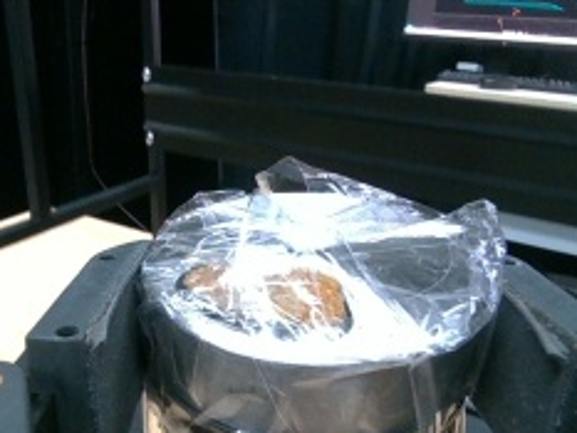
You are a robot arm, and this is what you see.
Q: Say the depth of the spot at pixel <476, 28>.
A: Approximately 1.83 m
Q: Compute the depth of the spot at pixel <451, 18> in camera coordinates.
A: Approximately 1.85 m
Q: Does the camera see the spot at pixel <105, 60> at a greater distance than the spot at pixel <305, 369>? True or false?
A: True
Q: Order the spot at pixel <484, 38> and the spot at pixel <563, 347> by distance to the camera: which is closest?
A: The spot at pixel <563, 347>
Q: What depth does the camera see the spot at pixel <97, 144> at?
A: Approximately 1.70 m
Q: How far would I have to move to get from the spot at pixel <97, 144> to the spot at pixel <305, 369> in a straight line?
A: Approximately 1.76 m
